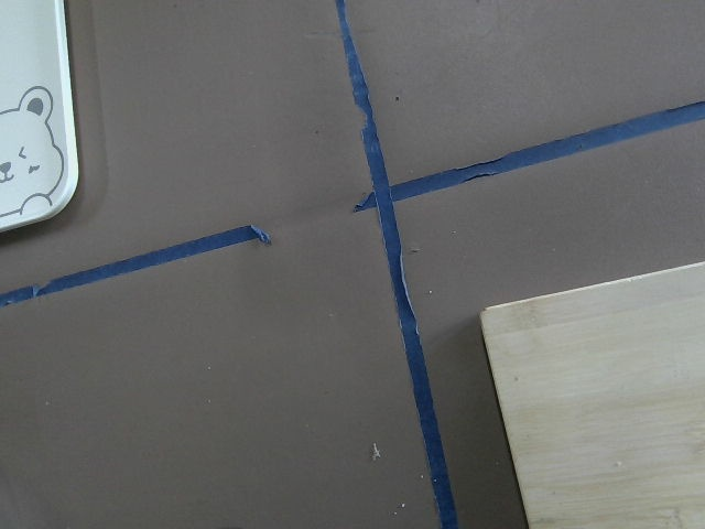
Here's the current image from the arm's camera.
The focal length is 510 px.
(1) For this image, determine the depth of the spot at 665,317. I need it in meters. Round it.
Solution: About 0.25 meters.
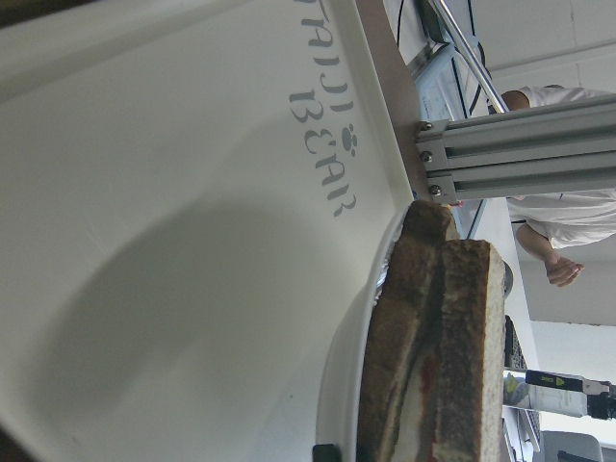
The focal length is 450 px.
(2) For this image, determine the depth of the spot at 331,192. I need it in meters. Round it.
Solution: About 0.27 meters.
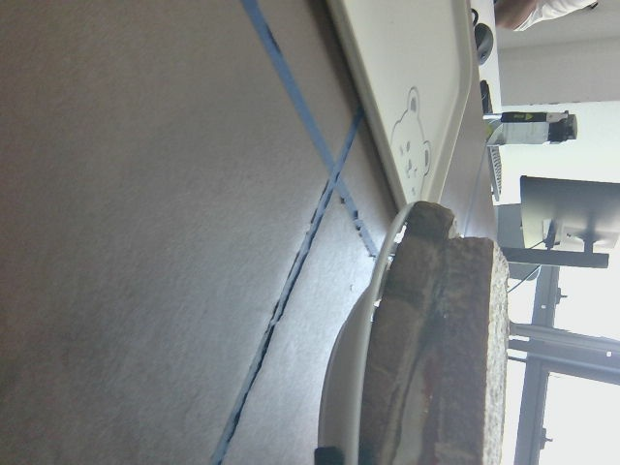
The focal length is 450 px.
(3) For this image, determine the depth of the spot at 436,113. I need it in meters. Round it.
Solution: About 0.49 meters.
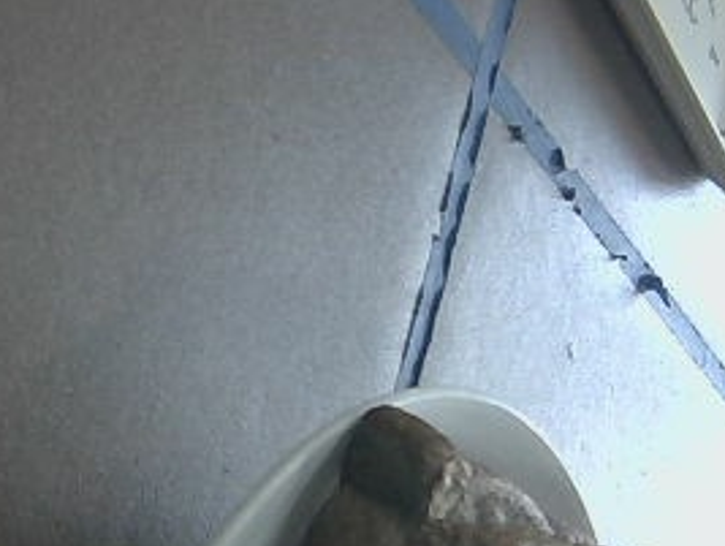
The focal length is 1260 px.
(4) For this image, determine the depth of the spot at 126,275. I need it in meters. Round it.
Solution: About 0.21 meters.
